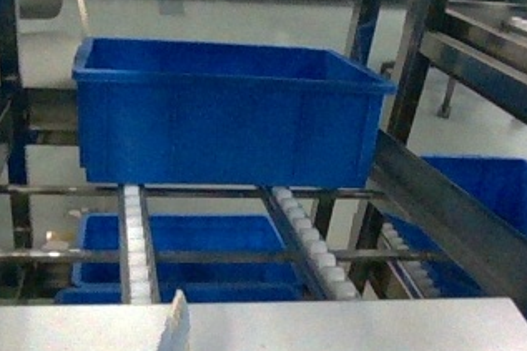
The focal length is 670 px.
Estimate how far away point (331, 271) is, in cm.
78.8
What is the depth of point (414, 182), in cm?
103.3
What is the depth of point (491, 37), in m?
1.055
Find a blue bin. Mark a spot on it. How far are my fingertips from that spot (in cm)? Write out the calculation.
Where the fingertips would meet: at (268, 348), depth ≈ 10.1 cm
Blue bin: at (142, 127), depth ≈ 97.0 cm
Ahead = object depth - fingertip depth = 97.0 - 10.1 = 86.9 cm
Right of the fingertips ≈ -10.6 cm
Down from the fingertips ≈ -12.6 cm
Distance = √(ahead² + right² + down²) = √(86.9² + (-10.6)² + (-12.6)²) = 88.4 cm
